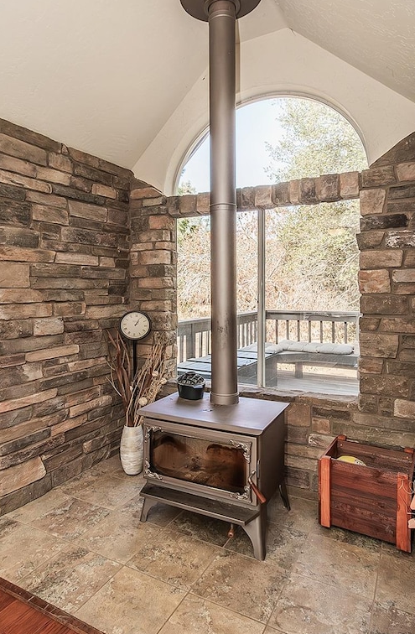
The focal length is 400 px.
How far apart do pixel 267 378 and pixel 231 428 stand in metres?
1.05

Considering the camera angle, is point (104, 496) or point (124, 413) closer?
point (104, 496)

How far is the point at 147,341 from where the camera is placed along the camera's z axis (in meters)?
3.54

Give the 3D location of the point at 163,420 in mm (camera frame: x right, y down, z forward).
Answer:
(-258, 611, 2410)

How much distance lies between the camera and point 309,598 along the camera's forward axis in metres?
1.97

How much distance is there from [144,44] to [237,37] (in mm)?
759

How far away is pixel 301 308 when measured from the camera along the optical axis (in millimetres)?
3004

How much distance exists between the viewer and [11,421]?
267 centimetres

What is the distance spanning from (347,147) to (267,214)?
72cm

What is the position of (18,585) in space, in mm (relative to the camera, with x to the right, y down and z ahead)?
(-942, 1332, 2069)

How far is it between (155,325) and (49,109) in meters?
1.81

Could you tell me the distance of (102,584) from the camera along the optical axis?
6.80ft

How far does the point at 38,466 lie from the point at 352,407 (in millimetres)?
2212

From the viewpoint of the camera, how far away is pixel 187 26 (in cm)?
264

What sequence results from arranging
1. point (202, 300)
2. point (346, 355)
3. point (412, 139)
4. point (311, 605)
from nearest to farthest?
point (311, 605)
point (412, 139)
point (346, 355)
point (202, 300)

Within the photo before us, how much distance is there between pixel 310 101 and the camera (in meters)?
2.87

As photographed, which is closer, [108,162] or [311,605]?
[311,605]

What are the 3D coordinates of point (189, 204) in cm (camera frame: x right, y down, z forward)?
(-15, -94, 328)

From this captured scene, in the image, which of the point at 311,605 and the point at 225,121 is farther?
the point at 225,121

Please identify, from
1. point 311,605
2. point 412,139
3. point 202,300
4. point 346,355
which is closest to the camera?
point 311,605

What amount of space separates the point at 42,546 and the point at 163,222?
2.44 metres

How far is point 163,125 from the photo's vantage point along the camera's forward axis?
3.34 m

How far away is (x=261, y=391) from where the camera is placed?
302cm
